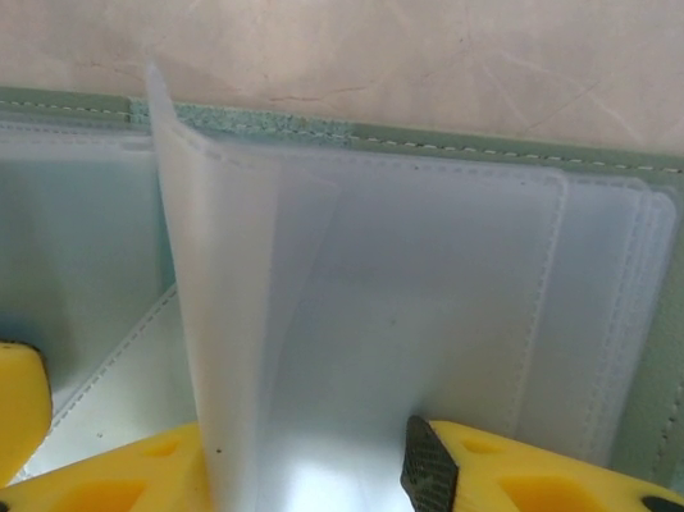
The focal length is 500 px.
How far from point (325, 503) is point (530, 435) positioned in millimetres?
43

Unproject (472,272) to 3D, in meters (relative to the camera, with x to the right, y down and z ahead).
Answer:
(0.021, 0.003, 0.085)

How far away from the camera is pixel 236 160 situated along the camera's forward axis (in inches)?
3.44

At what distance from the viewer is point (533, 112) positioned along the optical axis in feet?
0.26

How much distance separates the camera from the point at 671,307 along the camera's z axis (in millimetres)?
81

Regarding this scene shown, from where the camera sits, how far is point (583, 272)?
3.24 inches

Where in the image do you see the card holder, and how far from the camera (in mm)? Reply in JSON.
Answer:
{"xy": [676, 333], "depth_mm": 82}

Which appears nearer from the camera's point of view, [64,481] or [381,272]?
[64,481]

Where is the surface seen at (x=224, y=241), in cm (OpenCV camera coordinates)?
(-2.1, -0.3, 8.9)

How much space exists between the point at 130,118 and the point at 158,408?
59mm

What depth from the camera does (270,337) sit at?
0.303ft

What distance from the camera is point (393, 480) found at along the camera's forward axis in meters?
0.10

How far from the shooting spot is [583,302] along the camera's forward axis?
0.08 m

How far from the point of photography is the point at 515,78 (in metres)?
0.08

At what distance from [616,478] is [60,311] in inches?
4.04

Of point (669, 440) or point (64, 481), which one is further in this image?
point (669, 440)

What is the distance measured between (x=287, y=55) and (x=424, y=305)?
49 millimetres
